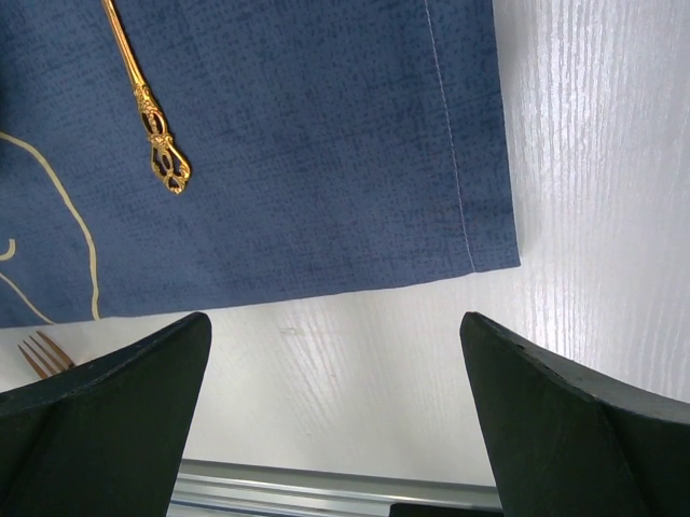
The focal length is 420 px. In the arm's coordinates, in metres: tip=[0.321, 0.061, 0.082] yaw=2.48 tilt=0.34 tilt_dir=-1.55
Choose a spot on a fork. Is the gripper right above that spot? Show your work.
Fork: pixel (58, 350)
Going straight down, the gripper lands at: (365, 230)
Gap right in the picture ≈ -0.245 m
Gap up in the picture ≈ -0.152 m
Picture right, in the arm's axes = (cos(yaw), sin(yaw)) = (cos(2.48), sin(2.48)) = (-0.789, 0.614)
Picture up, in the arm's axes = (-sin(yaw), cos(yaw)) = (-0.614, -0.789)
Move = gap right * picture right + gap up * picture up = -0.245 * (-0.789, 0.614) + (-0.152) * (-0.614, -0.789) = (0.287, -0.031) m
Target = tip + move = (0.321, 0.061) + (0.287, -0.031) = (0.608, 0.030) m
Length of the move = sqrt(0.287^2 + (-0.031)^2) = 0.289 m
Lined up (within 0.02 m)? 0.289 >= 0.02, so no
